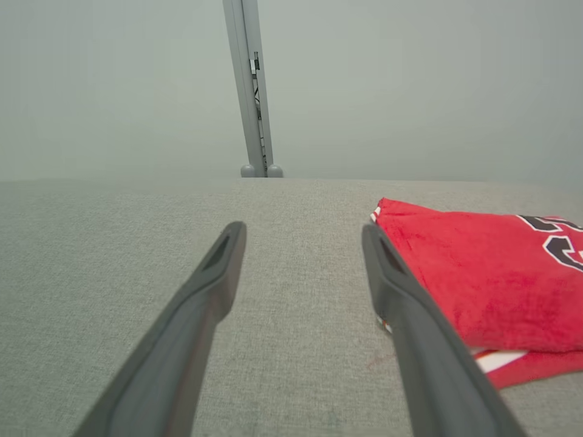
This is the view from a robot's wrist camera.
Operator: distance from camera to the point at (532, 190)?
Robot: 38.8 centimeters
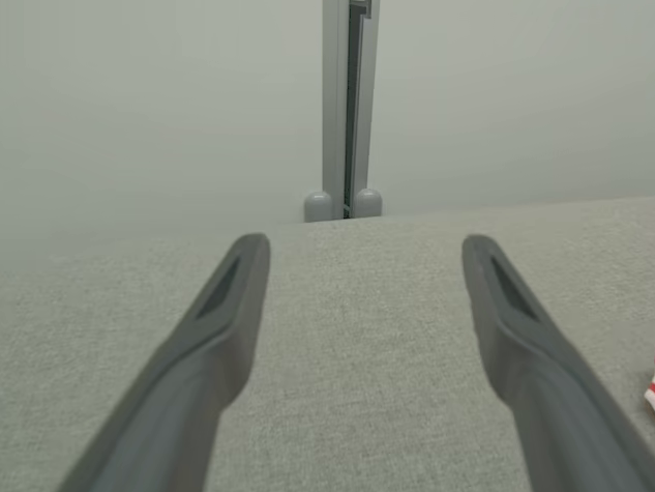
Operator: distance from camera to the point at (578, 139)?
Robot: 70.9 centimeters
